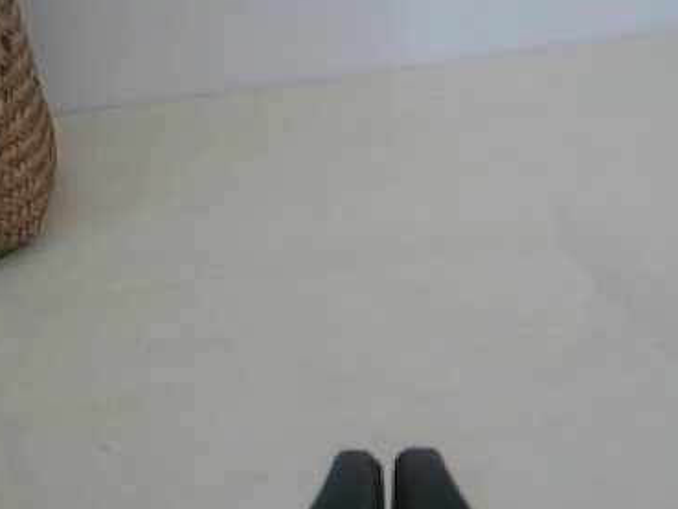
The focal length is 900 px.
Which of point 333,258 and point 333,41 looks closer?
point 333,258

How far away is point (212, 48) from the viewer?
2.122ft

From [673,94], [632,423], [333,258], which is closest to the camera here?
[632,423]

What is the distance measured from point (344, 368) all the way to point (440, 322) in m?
0.051

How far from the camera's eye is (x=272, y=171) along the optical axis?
55.5cm

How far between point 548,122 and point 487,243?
13.8 centimetres

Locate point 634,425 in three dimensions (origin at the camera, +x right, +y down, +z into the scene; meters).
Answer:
(0.114, 0.066, 0.344)

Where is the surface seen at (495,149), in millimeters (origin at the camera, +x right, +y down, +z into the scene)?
(94, -63, 541)

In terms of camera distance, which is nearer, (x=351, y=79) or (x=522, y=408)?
(x=522, y=408)

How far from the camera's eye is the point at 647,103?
56.3 centimetres

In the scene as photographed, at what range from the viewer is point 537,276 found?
1.415 feet

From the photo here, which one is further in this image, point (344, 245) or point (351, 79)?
point (351, 79)

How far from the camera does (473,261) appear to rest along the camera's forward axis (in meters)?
0.448

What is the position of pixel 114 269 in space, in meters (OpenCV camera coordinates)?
(-0.118, 0.008, 0.487)

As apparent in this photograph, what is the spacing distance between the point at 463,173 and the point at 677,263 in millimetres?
142

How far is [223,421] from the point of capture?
0.379 metres

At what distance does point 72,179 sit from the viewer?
22.85 inches

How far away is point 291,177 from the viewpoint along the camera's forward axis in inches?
21.55

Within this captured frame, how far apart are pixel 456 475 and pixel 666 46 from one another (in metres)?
0.417

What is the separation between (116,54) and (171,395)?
0.330 m

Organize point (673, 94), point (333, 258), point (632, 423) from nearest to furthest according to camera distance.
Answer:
point (632, 423), point (333, 258), point (673, 94)

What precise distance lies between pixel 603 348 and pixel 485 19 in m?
0.329

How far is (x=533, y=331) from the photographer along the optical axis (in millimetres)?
397
